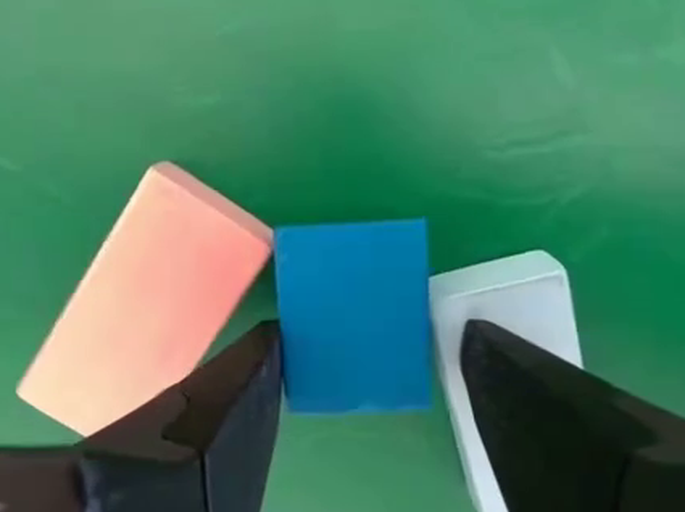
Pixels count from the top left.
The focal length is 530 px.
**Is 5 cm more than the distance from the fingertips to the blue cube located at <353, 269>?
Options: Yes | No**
Yes

